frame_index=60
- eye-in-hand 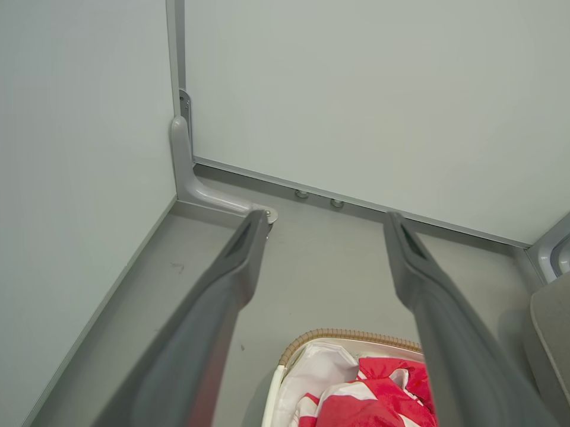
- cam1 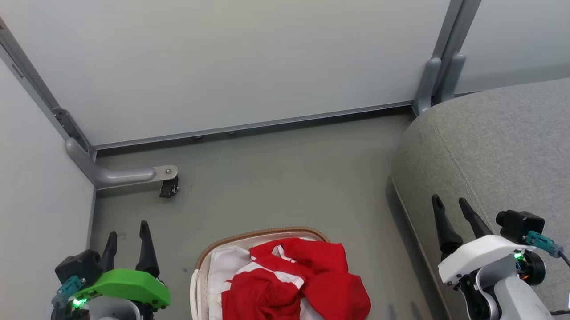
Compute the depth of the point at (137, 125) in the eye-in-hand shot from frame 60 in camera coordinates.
40.4 centimeters

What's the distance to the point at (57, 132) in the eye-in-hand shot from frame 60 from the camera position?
28.0 centimeters

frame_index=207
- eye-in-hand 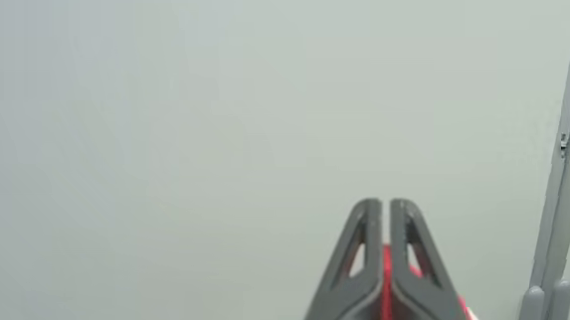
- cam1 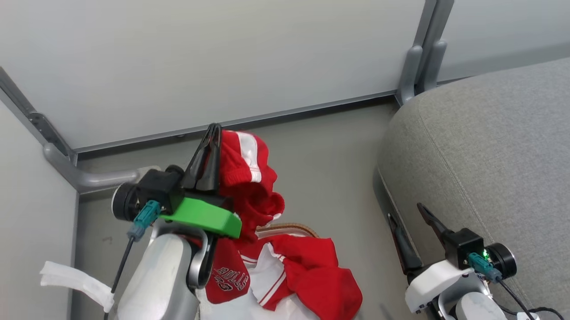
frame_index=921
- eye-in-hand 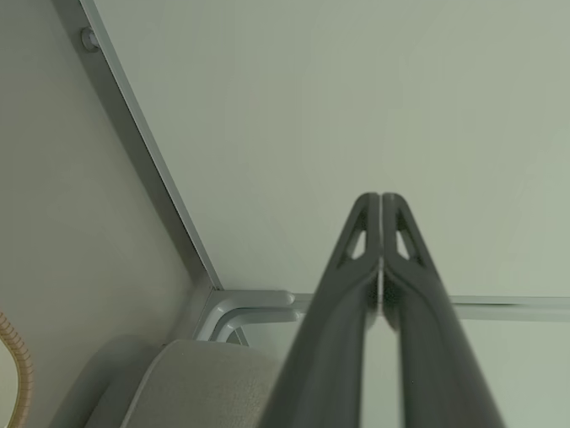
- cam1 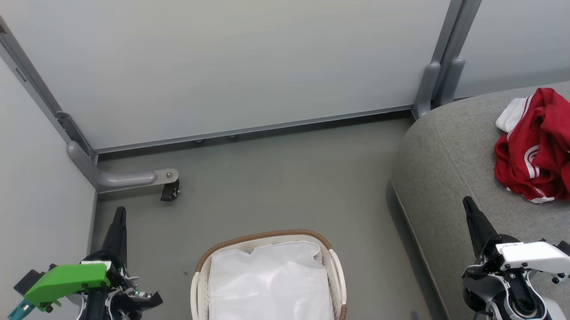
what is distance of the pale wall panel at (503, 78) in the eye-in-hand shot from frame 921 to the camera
49.7 centimeters

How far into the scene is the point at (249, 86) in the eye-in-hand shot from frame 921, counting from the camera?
60.8 centimeters

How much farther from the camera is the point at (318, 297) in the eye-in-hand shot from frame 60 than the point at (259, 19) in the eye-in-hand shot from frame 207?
9.6 centimeters

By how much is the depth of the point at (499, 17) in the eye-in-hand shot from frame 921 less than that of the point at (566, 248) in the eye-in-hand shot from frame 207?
28.0 centimeters

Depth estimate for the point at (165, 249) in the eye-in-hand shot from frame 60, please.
61.7 centimeters

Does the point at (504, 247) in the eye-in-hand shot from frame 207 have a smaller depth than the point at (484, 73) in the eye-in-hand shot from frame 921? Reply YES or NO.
NO

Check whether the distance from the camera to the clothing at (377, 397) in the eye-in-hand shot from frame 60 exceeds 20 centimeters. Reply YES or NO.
YES

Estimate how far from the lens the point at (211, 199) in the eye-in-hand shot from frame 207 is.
54.7 centimeters

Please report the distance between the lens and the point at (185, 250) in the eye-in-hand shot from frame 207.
55.5 centimeters

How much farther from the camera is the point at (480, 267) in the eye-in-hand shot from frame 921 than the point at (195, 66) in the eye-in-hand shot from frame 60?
18.0 centimeters

